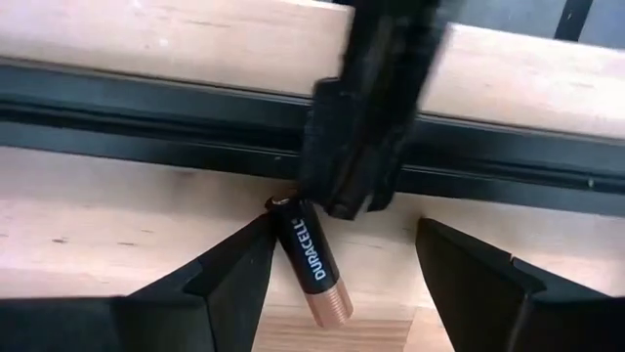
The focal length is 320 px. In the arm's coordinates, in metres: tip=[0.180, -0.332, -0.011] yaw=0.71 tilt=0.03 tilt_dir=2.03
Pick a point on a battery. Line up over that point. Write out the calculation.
Battery: at (312, 259)
Going straight down, the gripper lands at: (349, 230)
Offset right in the image ≈ -0.013 m
Offset up in the image ≈ 0.000 m
Image right, in the arm's axes = (cos(yaw), sin(yaw)) = (cos(0.71), sin(0.71)) = (0.758, 0.652)
Image up, in the arm's axes = (-sin(yaw), cos(yaw)) = (-0.652, 0.758)
Move = offset right · image right + offset up · image up = -0.013 · (0.758, 0.652) + 0.000 · (-0.652, 0.758) = (-0.010, -0.008) m
Target = tip + move = (0.180, -0.332) + (-0.010, -0.008) = (0.170, -0.340) m
Length of the move = √((-0.010)² + (-0.008)²) = 0.013 m
Lined up before the move (within 0.02 m)? 0.013 < 0.02, so yes
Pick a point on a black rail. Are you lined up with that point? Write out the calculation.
Black rail: at (146, 132)
Going straight down, the gripper lands at: (349, 230)
Offset right in the image ≈ -0.057 m
Offset up in the image ≈ 0.037 m
Image right, in the arm's axes = (cos(yaw), sin(yaw)) = (cos(0.71), sin(0.71)) = (0.758, 0.652)
Image up, in the arm's axes = (-sin(yaw), cos(yaw)) = (-0.652, 0.758)
Move = offset right · image right + offset up · image up = -0.057 · (0.758, 0.652) + 0.037 · (-0.652, 0.758) = (-0.067, -0.009) m
Target = tip + move = (0.180, -0.332) + (-0.067, -0.009) = (0.113, -0.341) m
Length of the move = √((-0.067)² + (-0.009)²) = 0.068 m
Lined up (within 0.02 m)? 0.068 ≥ 0.02, so no
